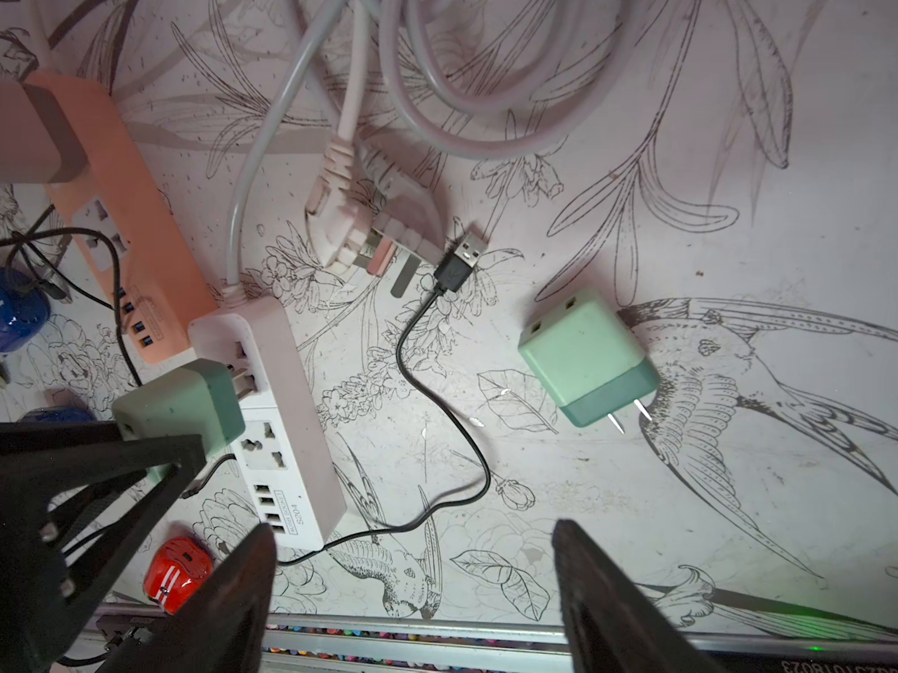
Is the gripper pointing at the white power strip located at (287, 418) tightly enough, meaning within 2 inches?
No
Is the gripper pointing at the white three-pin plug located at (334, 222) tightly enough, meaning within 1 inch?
No
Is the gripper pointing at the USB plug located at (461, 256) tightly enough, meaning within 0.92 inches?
No
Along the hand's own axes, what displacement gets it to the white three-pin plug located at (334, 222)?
3.8 centimeters left, 5.1 centimeters up, 11.3 centimeters forward
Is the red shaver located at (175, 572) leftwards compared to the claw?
Yes
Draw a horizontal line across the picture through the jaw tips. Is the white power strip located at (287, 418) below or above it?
Above
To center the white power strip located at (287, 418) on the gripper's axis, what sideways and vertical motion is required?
8.0 centimeters left, 6.3 centimeters down
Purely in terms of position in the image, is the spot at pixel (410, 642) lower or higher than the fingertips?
Lower
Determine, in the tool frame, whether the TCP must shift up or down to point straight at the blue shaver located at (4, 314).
Down
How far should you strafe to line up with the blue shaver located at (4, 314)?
31.9 centimeters left
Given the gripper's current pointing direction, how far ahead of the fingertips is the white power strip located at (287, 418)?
12.4 centimeters
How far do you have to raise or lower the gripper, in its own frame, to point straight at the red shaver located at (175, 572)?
24.0 centimeters down
